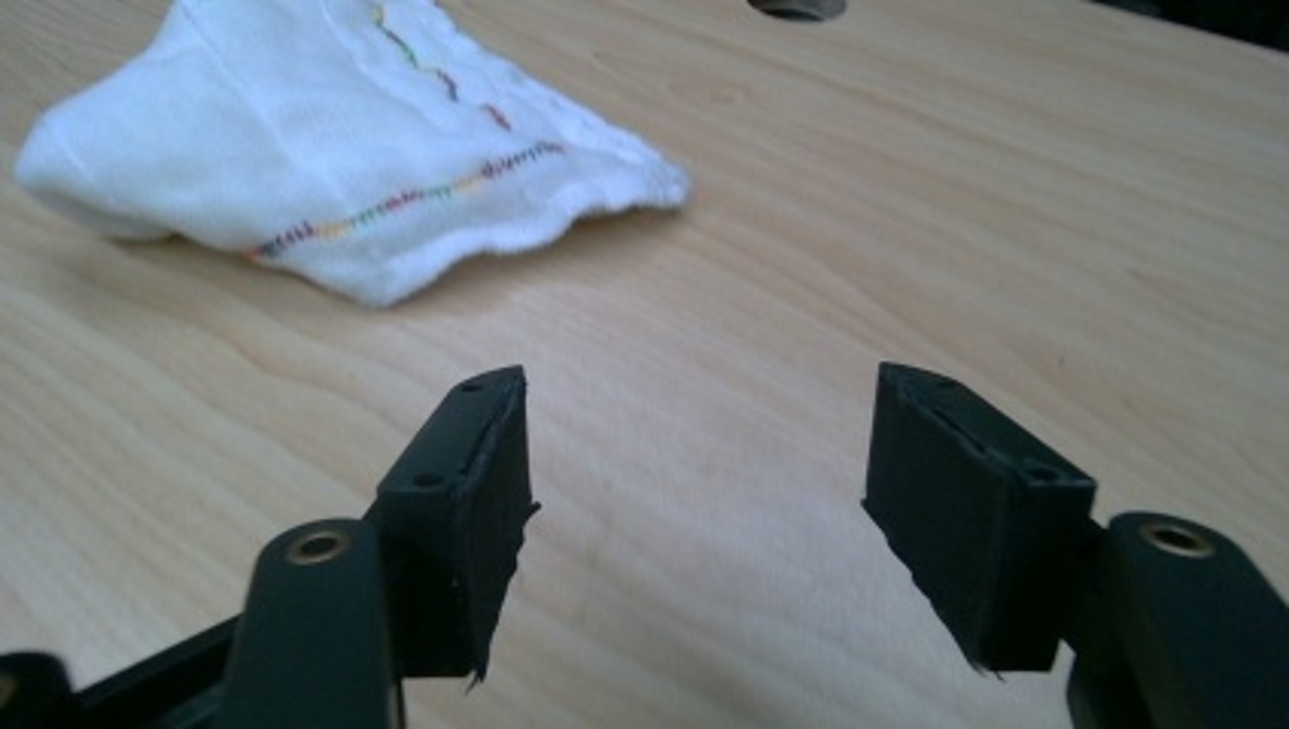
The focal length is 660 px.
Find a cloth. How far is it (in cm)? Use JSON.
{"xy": [314, 135], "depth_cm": 20.0}
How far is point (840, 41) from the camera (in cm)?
29.7
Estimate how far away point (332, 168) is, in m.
0.195
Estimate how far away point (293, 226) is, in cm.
18.3
